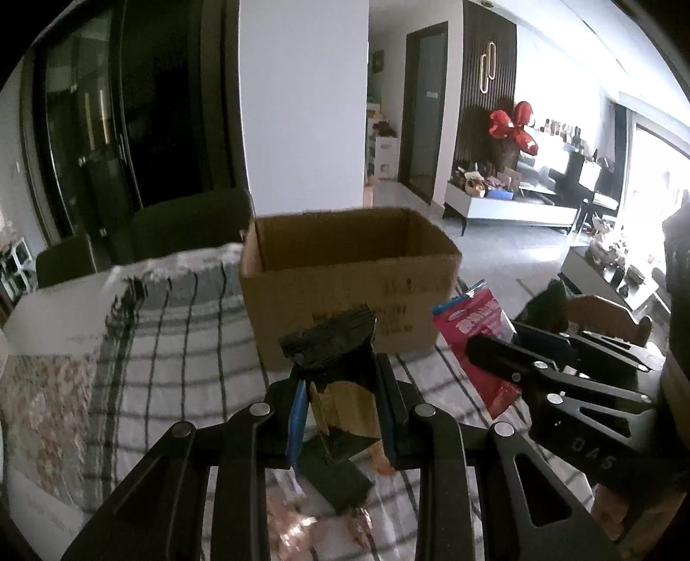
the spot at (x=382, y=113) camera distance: 3.140 m.
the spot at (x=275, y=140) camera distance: 1.062 m.
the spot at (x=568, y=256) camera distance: 1.361 m.
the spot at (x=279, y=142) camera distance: 1.073 m.
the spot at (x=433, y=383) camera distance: 0.312 m.
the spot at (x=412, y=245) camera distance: 0.380 m.
